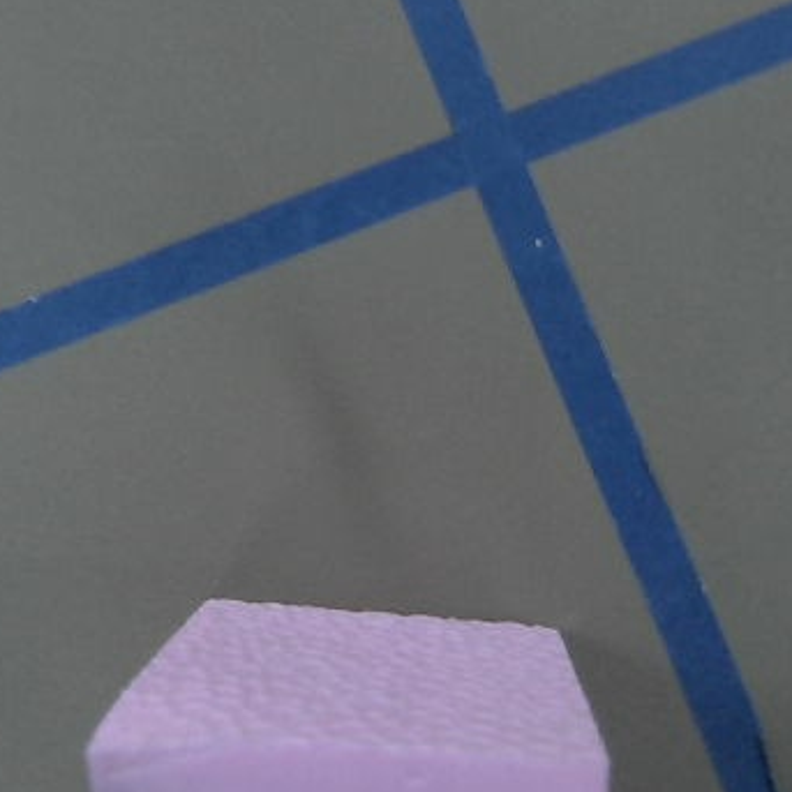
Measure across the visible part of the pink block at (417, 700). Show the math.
Actual span ≈ 6.1 cm
Opposite edges: (116, 700), (587, 700)
Apparent span = 587 − 116 = 471 px
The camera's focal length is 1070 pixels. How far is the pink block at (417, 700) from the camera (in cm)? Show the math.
Depth = focal length × actual span ÷ apparent span = 1070 × 6.1 ÷ 471 = 13.9 cm
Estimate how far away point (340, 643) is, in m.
0.16
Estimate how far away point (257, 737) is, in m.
0.12
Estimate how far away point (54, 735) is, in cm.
18.6
